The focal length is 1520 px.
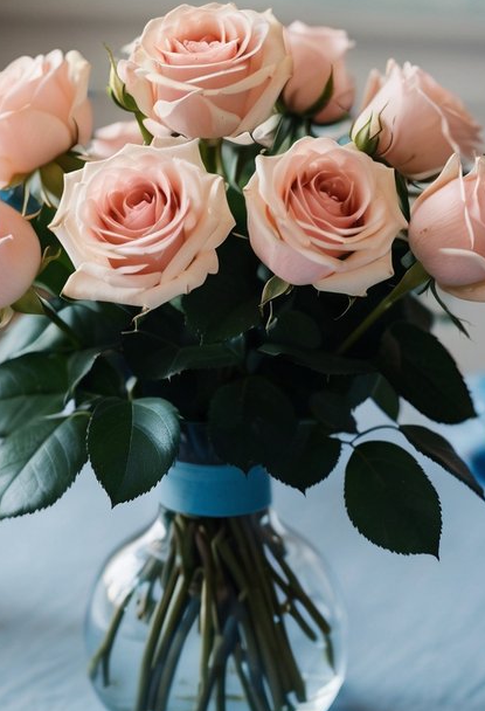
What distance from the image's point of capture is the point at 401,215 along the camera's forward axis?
0.80 meters

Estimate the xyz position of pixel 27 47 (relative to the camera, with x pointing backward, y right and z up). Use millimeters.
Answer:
(-2856, -409, 585)

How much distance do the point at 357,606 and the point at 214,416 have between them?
0.38 meters

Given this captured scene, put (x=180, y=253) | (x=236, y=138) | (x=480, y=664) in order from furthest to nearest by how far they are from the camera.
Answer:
(x=480, y=664) > (x=236, y=138) > (x=180, y=253)

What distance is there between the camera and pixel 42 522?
1.31m

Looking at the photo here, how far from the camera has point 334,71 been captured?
95 cm

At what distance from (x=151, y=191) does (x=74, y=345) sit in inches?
5.5

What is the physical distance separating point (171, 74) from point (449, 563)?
576 mm

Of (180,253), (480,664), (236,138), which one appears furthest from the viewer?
(480,664)

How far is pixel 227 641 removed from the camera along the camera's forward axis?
3.03 ft

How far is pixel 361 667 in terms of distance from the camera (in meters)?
1.08

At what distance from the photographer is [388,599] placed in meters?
1.19

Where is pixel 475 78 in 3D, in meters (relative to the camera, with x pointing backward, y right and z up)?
(-2.79, 0.43, 0.51)

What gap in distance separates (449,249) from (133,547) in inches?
11.6

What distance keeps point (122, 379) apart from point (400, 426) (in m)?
0.17

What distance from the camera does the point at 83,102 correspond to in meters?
0.91

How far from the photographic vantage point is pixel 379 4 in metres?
2.80

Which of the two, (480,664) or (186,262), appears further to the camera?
(480,664)

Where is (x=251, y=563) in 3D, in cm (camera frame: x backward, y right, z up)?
(-94, 1, -13)

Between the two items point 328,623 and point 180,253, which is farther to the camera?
point 328,623

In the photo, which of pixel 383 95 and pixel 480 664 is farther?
pixel 480 664

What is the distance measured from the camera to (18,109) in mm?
861

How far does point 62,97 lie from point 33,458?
211 millimetres
